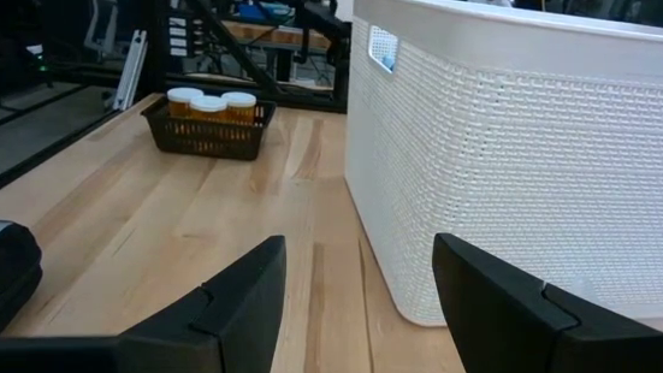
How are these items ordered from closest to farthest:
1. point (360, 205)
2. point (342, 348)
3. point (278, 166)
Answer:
1. point (342, 348)
2. point (360, 205)
3. point (278, 166)

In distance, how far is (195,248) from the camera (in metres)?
0.349

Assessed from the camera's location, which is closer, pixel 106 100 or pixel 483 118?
pixel 483 118

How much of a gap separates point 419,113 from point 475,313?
176mm

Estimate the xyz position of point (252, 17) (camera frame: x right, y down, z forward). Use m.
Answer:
(-0.363, -0.772, 1.793)

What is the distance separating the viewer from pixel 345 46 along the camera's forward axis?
2.241 feet

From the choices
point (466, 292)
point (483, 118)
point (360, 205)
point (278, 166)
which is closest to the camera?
point (466, 292)

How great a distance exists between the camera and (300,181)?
0.486 metres

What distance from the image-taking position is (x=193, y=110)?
492mm

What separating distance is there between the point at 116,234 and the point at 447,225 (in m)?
0.291

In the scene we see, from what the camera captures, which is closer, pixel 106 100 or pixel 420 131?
pixel 420 131

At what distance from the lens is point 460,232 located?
0.774 feet

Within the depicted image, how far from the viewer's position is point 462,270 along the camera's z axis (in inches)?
3.43

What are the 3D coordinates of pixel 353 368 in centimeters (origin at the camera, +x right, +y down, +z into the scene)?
(1.5, 12.4, 26.3)

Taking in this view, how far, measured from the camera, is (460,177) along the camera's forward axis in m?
0.220

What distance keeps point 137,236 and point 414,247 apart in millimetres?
249

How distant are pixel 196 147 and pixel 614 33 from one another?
43.4 centimetres

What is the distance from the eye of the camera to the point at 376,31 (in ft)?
1.065

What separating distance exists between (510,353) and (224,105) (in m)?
0.476

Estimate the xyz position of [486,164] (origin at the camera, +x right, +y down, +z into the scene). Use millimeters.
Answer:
(85, -12, 215)

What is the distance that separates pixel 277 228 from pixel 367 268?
0.328 feet

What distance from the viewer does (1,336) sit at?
0.806 ft
